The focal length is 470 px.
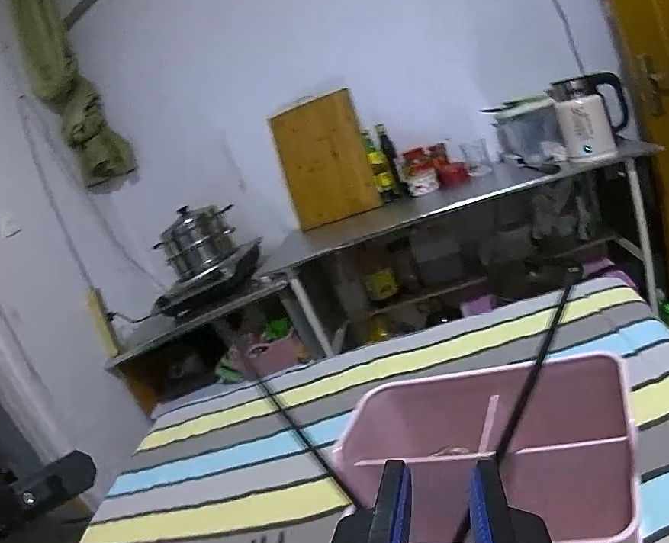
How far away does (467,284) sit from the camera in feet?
4.997

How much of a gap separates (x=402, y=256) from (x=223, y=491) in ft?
3.993

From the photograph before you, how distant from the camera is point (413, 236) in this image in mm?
1569

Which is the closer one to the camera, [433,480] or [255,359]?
[433,480]

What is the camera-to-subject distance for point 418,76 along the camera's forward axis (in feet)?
4.980

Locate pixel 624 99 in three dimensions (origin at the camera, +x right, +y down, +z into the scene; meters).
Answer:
(0.732, -0.502, 1.028)

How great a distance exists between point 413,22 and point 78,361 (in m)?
1.559

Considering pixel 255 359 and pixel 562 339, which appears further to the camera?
pixel 255 359

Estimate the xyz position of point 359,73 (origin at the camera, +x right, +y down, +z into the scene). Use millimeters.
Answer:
(58, -697, 1549)

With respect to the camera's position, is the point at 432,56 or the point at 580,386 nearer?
the point at 580,386

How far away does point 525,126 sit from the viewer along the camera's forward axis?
131.1 centimetres

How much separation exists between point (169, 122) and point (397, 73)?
0.866 meters

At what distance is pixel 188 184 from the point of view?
69.40 inches

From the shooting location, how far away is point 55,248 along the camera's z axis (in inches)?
55.09

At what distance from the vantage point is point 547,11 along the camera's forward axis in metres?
1.361

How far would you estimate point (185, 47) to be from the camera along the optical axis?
1.599 metres

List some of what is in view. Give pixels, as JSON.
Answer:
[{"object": "pink divided utensil holder", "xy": [516, 448]}]

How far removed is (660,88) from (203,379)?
1.723 metres
